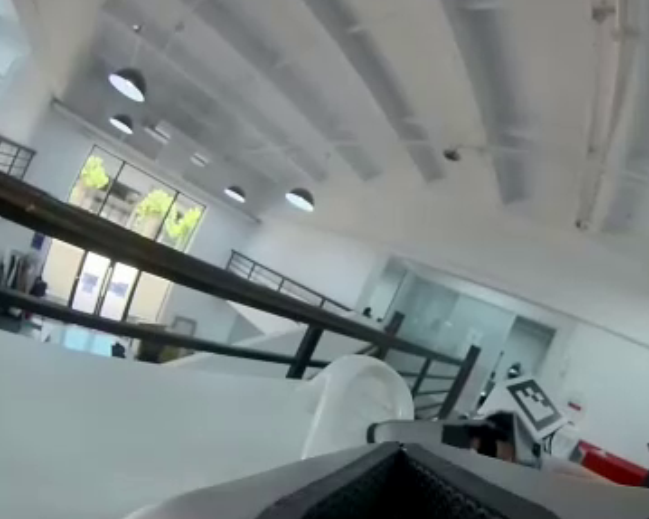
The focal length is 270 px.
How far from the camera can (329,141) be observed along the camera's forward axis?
18.931 ft

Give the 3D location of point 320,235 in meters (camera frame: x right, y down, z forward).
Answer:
(-0.100, -0.617, 7.342)

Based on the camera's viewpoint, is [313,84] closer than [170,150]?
Yes

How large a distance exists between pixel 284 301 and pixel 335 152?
17.966ft

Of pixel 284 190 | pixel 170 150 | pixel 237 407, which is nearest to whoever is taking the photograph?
pixel 237 407

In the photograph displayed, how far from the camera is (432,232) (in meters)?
5.275

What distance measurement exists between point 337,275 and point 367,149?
2927mm

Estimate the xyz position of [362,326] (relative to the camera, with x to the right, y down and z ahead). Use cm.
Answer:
(22.2, 40.3, 161.0)

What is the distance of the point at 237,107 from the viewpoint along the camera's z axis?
5.935 m

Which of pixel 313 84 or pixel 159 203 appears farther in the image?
pixel 159 203

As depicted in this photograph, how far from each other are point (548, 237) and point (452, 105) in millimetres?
2704

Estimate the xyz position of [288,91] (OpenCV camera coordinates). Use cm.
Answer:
(-76.3, -310.4, 496.7)

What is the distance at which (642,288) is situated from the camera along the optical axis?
238.8cm

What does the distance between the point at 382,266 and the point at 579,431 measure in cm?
491.2

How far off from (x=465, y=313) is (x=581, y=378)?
11.961 feet

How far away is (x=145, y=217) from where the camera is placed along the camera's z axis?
7936mm

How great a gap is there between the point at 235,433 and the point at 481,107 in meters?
4.047

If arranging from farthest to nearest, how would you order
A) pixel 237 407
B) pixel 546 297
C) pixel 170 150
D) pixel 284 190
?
pixel 284 190
pixel 170 150
pixel 546 297
pixel 237 407

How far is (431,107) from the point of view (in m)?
3.903

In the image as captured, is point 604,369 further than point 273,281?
No

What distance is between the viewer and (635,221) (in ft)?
8.117

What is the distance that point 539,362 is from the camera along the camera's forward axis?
476.4 cm

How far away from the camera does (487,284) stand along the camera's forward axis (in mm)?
4129
